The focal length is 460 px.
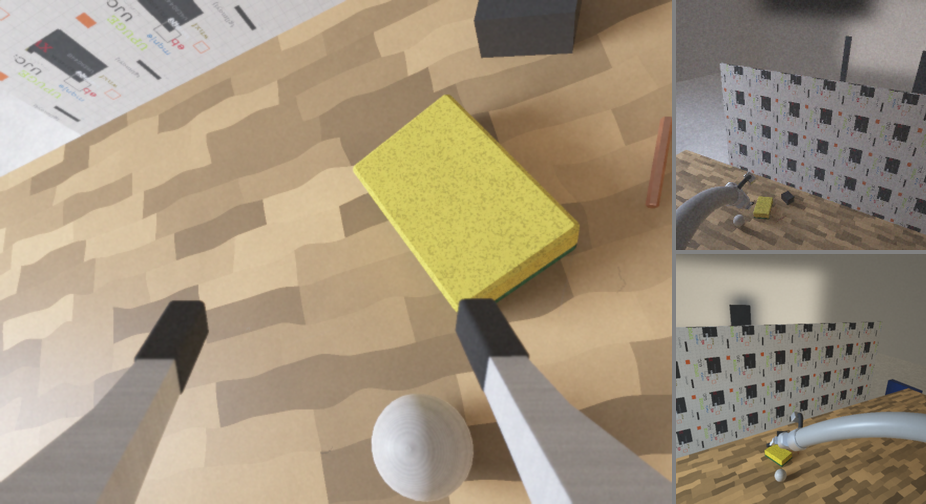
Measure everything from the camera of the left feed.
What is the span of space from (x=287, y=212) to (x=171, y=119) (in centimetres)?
13.9

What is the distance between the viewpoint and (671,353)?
177 mm

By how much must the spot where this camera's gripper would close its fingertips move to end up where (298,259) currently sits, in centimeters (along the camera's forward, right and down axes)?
(13.8, -2.0, -1.2)

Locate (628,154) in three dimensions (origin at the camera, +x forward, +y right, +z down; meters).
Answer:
(0.204, 0.130, -0.043)

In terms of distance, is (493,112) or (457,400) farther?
(493,112)

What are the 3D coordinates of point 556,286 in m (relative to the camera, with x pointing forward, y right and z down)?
(0.200, 0.096, 0.015)

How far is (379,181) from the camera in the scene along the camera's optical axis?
22.1 cm

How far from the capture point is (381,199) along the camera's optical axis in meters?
0.22

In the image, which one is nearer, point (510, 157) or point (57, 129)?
point (510, 157)

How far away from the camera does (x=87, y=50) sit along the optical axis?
69.4cm

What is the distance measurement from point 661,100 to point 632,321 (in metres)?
0.10

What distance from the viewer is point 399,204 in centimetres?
21.3

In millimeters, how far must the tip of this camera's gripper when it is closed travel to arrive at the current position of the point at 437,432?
79

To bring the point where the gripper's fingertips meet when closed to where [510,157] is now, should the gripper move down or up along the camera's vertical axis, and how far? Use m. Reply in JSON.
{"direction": "up", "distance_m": 0.058}

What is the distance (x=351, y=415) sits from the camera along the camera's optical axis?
0.22 meters

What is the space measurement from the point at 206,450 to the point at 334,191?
0.517 feet

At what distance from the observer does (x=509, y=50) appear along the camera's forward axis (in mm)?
238

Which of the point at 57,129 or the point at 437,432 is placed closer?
the point at 437,432

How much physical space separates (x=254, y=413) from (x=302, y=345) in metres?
0.04

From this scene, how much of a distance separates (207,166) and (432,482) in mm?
236

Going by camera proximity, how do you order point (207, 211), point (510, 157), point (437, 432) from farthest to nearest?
point (207, 211) > point (510, 157) > point (437, 432)

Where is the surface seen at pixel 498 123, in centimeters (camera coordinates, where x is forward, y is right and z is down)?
(23.4, 8.3, -6.5)

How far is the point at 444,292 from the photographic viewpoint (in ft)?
0.64

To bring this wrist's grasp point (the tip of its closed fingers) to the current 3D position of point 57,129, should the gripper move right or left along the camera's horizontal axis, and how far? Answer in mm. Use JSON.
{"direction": "left", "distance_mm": 1127}

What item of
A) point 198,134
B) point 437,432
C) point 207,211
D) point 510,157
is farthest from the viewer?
point 198,134

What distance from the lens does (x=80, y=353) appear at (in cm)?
30.7

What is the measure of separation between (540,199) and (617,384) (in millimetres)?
79
